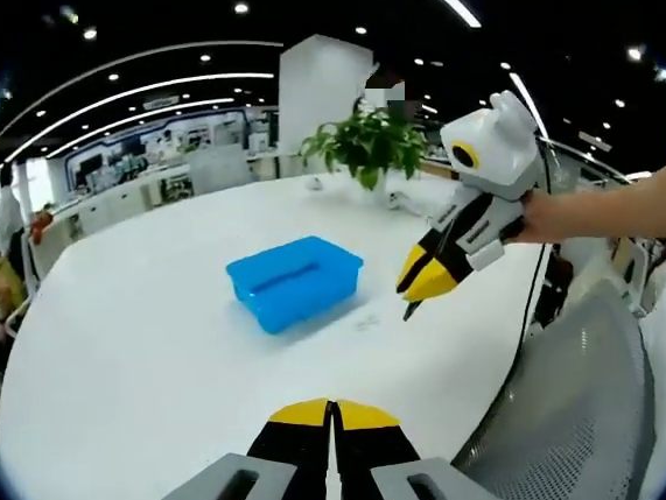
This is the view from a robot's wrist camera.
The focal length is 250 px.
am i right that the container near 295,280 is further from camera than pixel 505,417 Yes
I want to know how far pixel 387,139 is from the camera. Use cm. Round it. About 64 cm.
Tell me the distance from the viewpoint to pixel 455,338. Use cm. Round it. Looks like 28 cm.
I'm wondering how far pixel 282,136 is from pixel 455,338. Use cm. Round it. 366 cm or so.
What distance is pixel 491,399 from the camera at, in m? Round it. Roughly 0.19 m.
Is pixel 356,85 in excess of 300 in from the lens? No
